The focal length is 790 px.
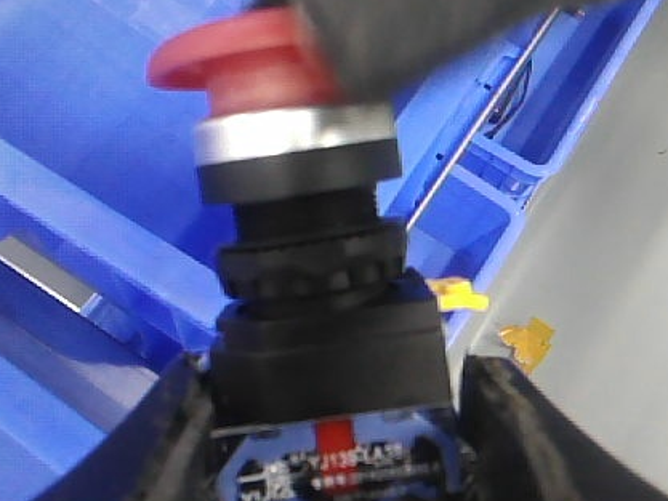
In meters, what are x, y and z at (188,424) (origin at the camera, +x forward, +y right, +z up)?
(0.093, -0.017, -0.020)

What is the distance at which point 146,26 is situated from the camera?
1.518 feet

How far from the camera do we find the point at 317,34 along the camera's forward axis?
10.2cm

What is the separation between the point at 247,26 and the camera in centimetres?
10.3

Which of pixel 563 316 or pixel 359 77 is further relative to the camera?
pixel 563 316

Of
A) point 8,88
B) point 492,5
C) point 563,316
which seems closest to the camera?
point 492,5

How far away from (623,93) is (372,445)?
1.445m

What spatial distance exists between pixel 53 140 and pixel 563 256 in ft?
3.314

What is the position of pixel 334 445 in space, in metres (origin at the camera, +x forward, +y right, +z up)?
(0.108, 0.000, -0.027)

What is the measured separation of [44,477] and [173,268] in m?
0.189

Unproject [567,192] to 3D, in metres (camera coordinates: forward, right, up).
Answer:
(1.340, 0.397, 0.098)

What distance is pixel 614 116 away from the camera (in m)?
1.403

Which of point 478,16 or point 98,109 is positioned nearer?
point 478,16

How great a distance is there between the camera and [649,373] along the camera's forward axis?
1219 millimetres

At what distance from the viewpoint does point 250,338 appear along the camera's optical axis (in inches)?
4.26

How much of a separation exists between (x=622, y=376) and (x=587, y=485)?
1222 mm

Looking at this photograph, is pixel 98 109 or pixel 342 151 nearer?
pixel 342 151

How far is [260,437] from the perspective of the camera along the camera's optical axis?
10.8 centimetres

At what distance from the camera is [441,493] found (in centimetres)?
11.1

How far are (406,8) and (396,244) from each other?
3.3 centimetres

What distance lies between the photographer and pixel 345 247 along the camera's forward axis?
10.8 cm

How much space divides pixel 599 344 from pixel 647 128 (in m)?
0.416

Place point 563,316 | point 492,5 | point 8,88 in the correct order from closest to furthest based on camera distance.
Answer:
point 492,5
point 8,88
point 563,316
